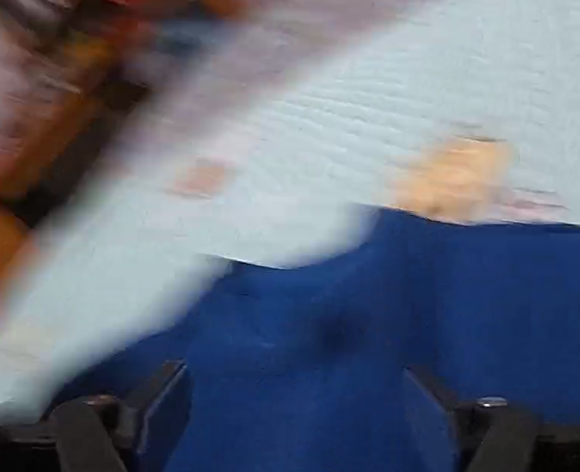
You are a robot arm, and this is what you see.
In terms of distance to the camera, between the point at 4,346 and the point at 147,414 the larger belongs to the point at 4,346.
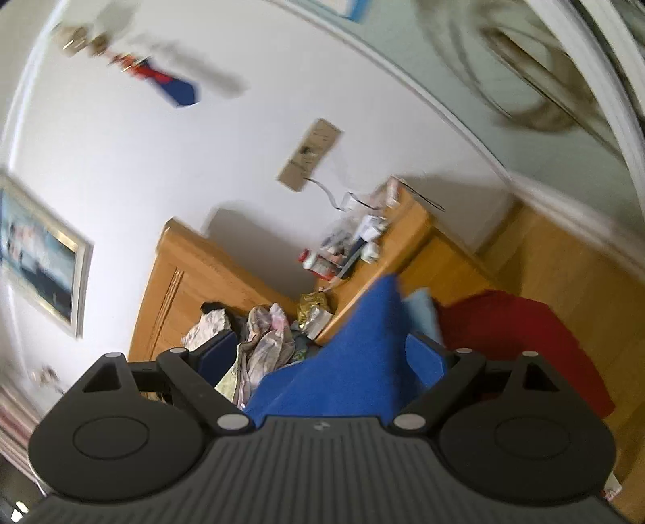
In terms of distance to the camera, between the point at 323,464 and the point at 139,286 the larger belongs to the point at 139,286.
